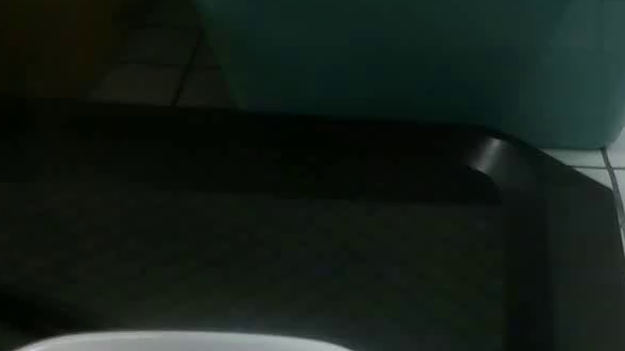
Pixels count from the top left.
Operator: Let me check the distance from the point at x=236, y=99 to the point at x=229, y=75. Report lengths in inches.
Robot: 0.6 inches
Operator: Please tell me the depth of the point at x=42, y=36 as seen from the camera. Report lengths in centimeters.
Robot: 42.1 centimeters
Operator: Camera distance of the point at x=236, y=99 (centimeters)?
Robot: 44.0 centimeters
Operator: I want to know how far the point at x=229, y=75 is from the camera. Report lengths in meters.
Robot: 0.427 meters
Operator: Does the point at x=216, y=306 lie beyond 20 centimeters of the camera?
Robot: Yes
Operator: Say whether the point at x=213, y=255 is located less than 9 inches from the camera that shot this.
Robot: No
